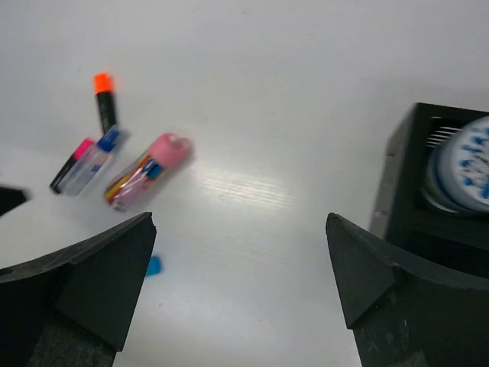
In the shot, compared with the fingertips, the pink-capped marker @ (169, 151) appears higher.
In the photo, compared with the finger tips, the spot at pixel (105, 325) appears lower.
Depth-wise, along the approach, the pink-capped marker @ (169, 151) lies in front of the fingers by 21 cm.
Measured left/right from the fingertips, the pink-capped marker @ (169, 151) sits 11 cm to the left.
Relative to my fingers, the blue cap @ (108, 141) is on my left.
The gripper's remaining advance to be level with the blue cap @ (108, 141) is 25 cm.
